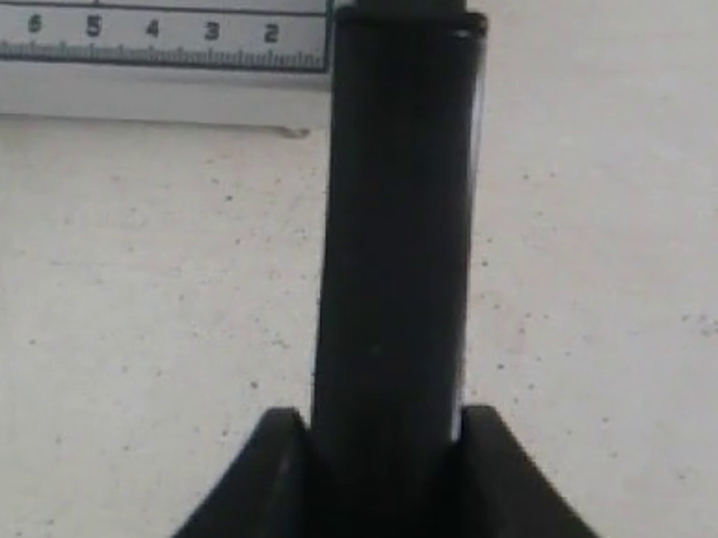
Input: In terms of depth, which comes first from the camera: point (294, 17) or the cutter blade at (404, 194)?
Output: The cutter blade at (404, 194).
Input: Find the real distance, not the image one, between the cutter blade at (404, 194) and point (294, 17). No need to be exact.
Output: 6 cm.
Input: From where this photo was taken, how far away is point (307, 336)? No need to be exact.
Output: 19 cm.
Input: Has point (629, 170) got more than 9 cm of space between it and the camera? (yes/no)
Output: Yes.
Input: Is the camera more than 12 cm away from point (281, 306)? (yes/no)
Output: Yes.
